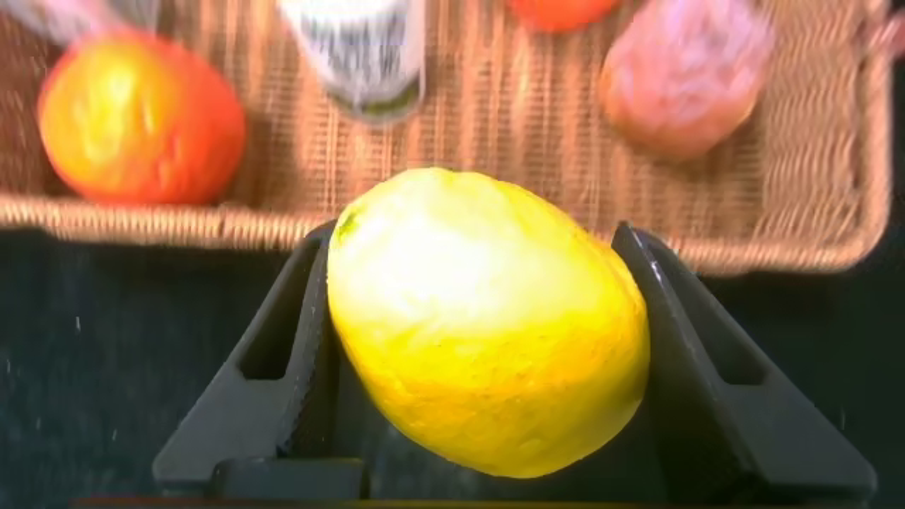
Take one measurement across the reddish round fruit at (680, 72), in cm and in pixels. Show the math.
Physical span ≈ 7.0 cm
Edges: (606, 58), (761, 89)
Span in the image = √((761 − 606)² + (89 − 58)²) = 158 px
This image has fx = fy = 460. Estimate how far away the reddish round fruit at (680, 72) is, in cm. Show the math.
Depth = focal length × physical span / span in the image = 460 × 7.0 / 158 = 20.4 cm
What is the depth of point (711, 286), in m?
0.247
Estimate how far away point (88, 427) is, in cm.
23.3
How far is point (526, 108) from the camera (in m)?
0.252
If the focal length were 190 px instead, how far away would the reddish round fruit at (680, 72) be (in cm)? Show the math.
Depth = focal length × physical span / span in the image = 190 × 7.0 / 158 = 8.4 cm
